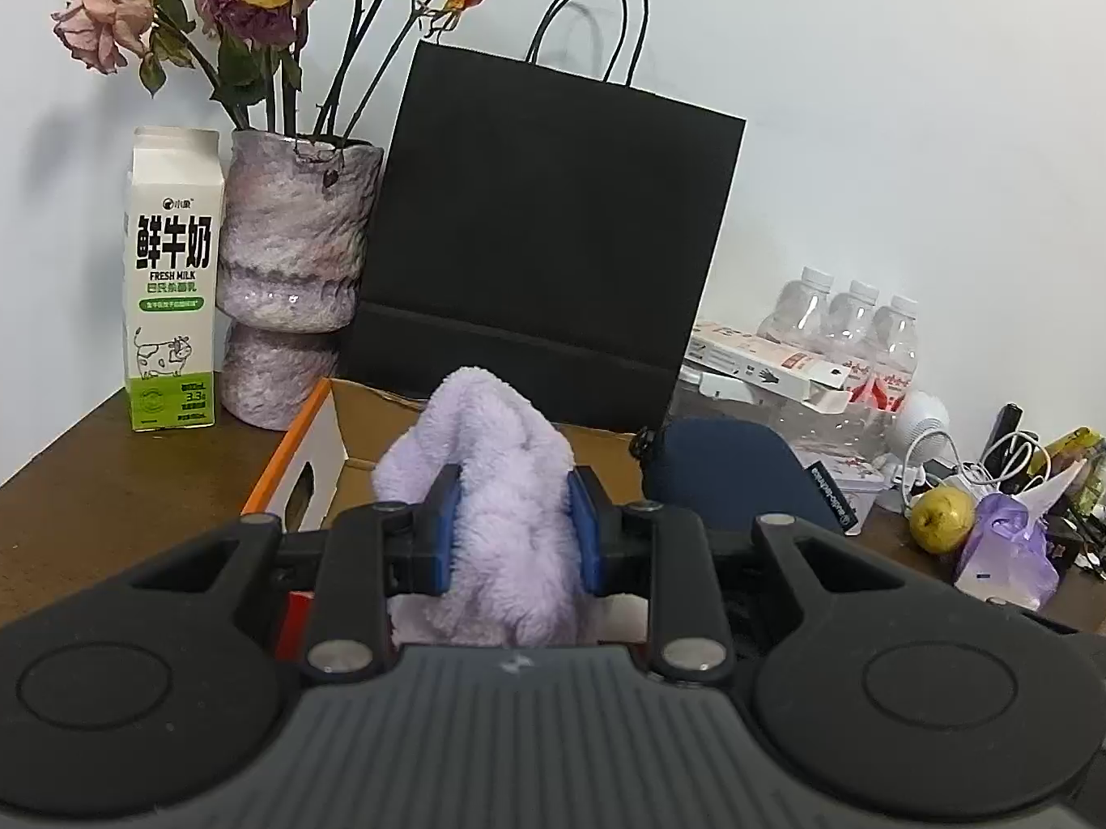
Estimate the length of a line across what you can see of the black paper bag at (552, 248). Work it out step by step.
Physical size ≈ 25.1 cm
Endpoints: (375, 208), (703, 283)
Size in pixels = √((703 − 375)² + (283 − 208)²) = 336 px
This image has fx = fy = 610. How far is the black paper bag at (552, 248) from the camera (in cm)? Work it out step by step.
Distance from the camera = focal length × physical size / size in pixels = 610 × 25.1 / 336 = 45.6 cm
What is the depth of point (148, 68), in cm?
32.9
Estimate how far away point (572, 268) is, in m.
0.444
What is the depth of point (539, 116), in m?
0.417
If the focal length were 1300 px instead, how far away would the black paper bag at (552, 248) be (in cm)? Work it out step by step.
Distance from the camera = focal length × physical size / size in pixels = 1300 × 25.1 / 336 = 97.1 cm
